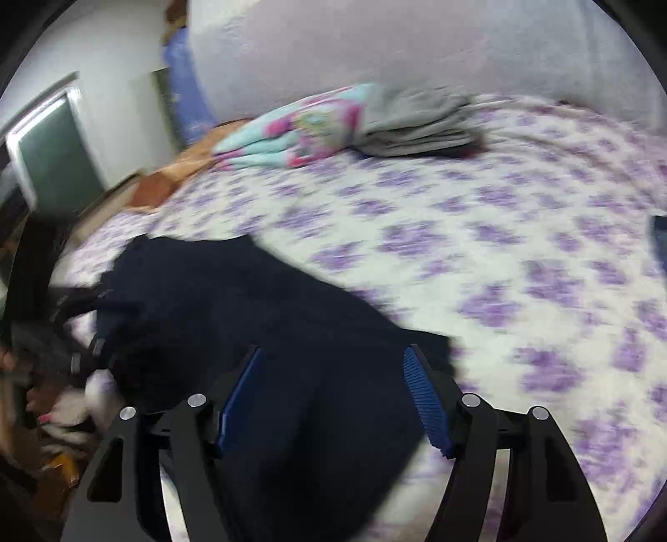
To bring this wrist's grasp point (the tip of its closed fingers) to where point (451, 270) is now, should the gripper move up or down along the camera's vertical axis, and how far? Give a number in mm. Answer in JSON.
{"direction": "up", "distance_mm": 49}

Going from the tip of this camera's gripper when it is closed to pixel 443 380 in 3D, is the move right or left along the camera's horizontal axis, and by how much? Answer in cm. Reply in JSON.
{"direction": "right", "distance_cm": 3.9}

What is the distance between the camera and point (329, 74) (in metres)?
0.644

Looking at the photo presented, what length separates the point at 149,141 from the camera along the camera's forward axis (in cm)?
115.3

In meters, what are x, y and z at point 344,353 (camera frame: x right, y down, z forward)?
(0.006, 0.046, 0.169)

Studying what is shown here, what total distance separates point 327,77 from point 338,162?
0.504 meters

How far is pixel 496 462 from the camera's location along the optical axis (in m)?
0.100

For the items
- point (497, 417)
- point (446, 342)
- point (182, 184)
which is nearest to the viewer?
point (497, 417)

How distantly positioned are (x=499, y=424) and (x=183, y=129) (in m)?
1.854

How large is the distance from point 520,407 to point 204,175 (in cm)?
84.0

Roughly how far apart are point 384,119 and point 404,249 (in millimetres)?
301

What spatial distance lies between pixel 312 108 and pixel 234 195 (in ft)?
0.839

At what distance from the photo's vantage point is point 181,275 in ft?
0.866

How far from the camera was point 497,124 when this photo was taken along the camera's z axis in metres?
0.418

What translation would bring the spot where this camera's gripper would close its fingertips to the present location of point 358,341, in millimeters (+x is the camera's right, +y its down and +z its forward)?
(15, 3, 44)

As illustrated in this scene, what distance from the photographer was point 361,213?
32.4 centimetres

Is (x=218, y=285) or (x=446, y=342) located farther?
(x=218, y=285)

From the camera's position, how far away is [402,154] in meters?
0.426

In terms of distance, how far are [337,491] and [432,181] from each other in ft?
1.269

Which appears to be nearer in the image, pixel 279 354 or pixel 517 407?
pixel 517 407

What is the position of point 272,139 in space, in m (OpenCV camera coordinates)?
(-0.141, -0.326, 0.499)

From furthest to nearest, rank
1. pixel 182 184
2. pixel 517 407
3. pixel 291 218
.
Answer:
pixel 182 184 > pixel 291 218 > pixel 517 407

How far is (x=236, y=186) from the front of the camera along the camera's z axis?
0.514 meters

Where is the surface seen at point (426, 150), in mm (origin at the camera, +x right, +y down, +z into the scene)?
(169, -248, 409)

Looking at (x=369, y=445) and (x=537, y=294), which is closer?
(x=369, y=445)

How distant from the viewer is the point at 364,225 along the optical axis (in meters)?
0.300

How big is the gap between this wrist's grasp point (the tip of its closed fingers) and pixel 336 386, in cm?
3.7
